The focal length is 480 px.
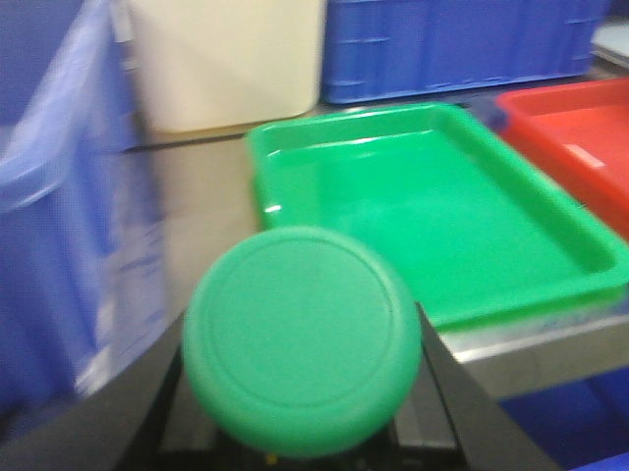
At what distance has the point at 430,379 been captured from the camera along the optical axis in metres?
0.086

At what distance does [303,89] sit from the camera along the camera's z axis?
2.078 feet

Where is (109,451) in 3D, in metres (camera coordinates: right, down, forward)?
(-0.025, 0.032, 0.065)

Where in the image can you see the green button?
[301, 338]

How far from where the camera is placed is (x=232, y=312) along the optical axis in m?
0.078

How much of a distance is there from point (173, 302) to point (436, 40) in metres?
0.501

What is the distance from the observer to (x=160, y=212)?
1.589 ft

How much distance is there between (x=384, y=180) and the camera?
52.0 cm

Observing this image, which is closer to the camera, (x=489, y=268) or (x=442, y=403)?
(x=442, y=403)

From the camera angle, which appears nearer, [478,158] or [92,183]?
[92,183]

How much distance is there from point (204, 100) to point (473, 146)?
32.2cm

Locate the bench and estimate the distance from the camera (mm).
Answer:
(196, 206), 491 mm

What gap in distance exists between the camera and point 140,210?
1.602 ft

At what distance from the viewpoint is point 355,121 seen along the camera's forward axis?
0.585 meters

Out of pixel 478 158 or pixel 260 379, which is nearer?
pixel 260 379

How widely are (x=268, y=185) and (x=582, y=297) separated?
0.272 m

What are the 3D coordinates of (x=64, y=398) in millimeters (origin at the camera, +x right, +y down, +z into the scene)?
(-150, 116, 310)

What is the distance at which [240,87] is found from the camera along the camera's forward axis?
0.600 metres

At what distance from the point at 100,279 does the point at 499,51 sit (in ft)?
1.992

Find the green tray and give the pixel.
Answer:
(422, 195)
